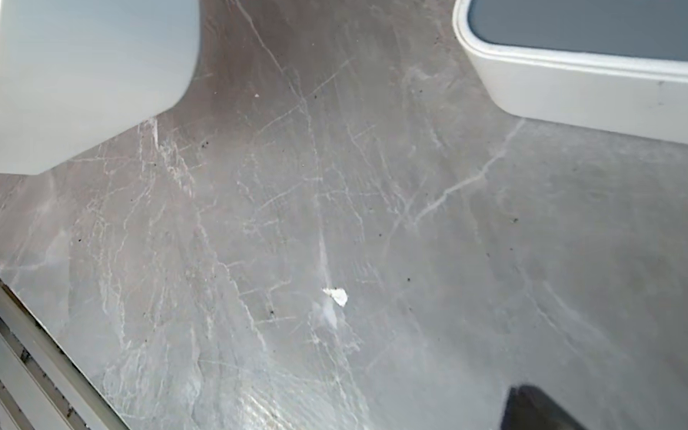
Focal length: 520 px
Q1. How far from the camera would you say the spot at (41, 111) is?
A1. 14.6 centimeters

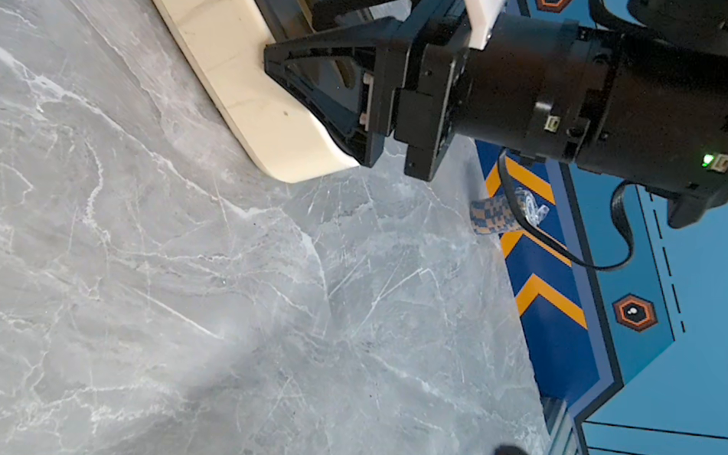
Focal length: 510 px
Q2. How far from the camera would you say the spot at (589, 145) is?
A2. 24.8 centimeters

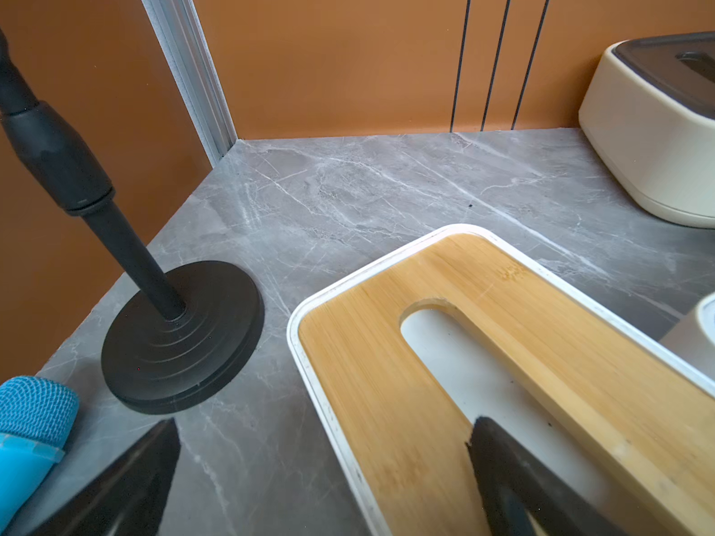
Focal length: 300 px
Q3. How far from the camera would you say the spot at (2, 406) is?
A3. 14.0 centimeters

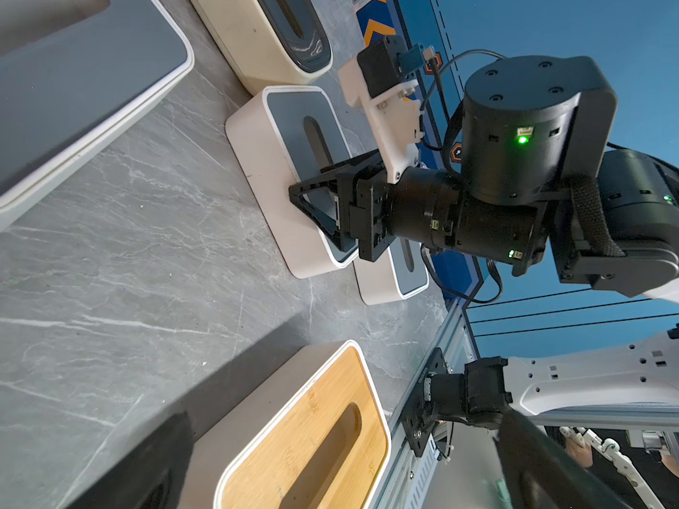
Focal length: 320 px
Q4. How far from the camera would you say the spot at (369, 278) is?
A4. 44.6 centimeters

